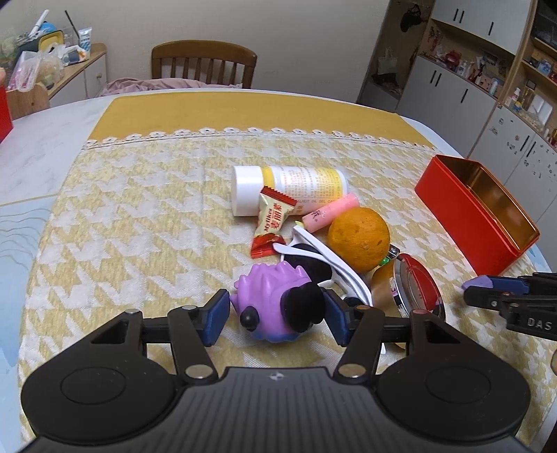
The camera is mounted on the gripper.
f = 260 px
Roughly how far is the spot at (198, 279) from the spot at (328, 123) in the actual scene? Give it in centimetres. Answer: 37.1 cm
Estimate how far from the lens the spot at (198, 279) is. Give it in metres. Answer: 0.190 m
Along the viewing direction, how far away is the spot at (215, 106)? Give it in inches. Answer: 15.8 in
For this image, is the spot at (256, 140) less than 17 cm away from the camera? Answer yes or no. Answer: no
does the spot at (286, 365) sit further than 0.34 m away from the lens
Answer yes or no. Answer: no
